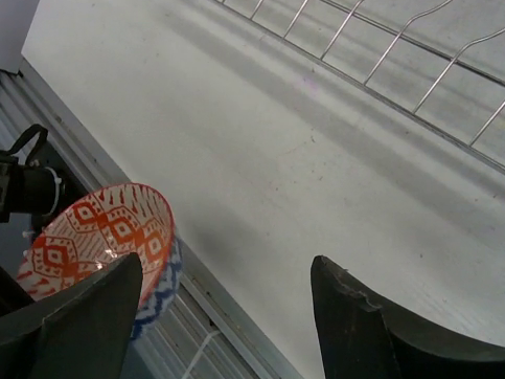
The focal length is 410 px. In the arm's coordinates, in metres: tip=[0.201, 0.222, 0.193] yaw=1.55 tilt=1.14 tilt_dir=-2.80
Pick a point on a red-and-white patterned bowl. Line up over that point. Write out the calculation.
Red-and-white patterned bowl: pixel (120, 220)
Where the gripper would land: (386, 268)
Gap right in the image ≈ -0.143 m
Gap up in the image ≈ 0.032 m
Image right, in the arm's axes = (cos(yaw), sin(yaw)) = (cos(1.55), sin(1.55)) = (0.021, 1.000)
Image up, in the arm's axes = (-sin(yaw), cos(yaw)) = (-1.000, 0.021)
Move = gap right × image right + gap up × image up = -0.143 × (0.021, 1.000) + 0.032 × (-1.000, 0.021) = (-0.035, -0.142) m
Goal = tip + move = (0.201, 0.222) + (-0.035, -0.142) = (0.166, 0.080) m
Distance to move = √((-0.035)² + (-0.142)²) = 0.146 m
Already lined up (within 0.02 m)? 0.146 ≥ 0.02, so no
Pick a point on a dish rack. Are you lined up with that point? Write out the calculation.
Dish rack: pixel (425, 40)
Where the gripper would land: (386, 268)
Gap right in the image ≈ 0.037 m
Gap up in the image ≈ 0.158 m
Image right, in the arm's axes = (cos(yaw), sin(yaw)) = (cos(1.55), sin(1.55)) = (0.021, 1.000)
Image up, in the arm's axes = (-sin(yaw), cos(yaw)) = (-1.000, 0.021)
Move = gap right × image right + gap up × image up = 0.037 × (0.021, 1.000) + 0.158 × (-1.000, 0.021) = (-0.157, 0.040) m
Goal = tip + move = (0.201, 0.222) + (-0.157, 0.040) = (0.044, 0.262) m
Distance to move = √((-0.157)² + 0.040²) = 0.162 m
Lined up (within 0.02 m)? 0.162 ≥ 0.02, so no
